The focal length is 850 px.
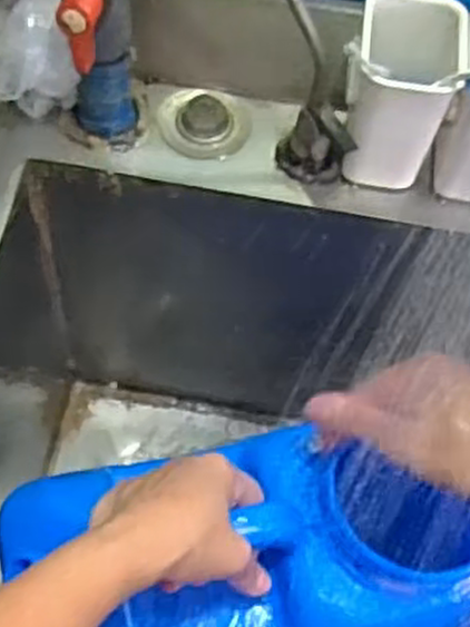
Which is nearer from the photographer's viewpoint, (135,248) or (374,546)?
(374,546)

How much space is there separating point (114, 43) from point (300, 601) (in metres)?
0.41

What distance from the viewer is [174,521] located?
434mm

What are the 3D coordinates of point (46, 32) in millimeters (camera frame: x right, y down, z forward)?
(-135, -199, 620)

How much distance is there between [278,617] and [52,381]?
0.52m

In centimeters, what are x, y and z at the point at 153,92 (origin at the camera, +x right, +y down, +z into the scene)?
(-6.8, -17.9, 71.3)

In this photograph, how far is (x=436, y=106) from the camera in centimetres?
59.4

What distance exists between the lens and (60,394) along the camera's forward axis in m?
0.97

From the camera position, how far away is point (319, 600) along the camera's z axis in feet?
1.67

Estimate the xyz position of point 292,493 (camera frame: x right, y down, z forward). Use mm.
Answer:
(36, 114, 532)

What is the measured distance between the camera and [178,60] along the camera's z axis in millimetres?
704

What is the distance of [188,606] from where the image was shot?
0.52m

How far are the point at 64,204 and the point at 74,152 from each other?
0.41 meters

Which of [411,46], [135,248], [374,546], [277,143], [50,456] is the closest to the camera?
[374,546]

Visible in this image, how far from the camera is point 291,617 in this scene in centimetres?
51.5

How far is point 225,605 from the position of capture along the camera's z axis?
0.52 meters

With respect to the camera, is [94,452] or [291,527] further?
[94,452]

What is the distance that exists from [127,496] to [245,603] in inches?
4.58

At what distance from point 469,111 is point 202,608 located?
0.40 meters

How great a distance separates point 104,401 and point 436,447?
0.58 metres

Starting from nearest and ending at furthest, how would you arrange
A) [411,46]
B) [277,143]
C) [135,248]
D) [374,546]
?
1. [374,546]
2. [411,46]
3. [277,143]
4. [135,248]

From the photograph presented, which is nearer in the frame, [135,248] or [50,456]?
[50,456]

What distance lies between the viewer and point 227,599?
0.52m
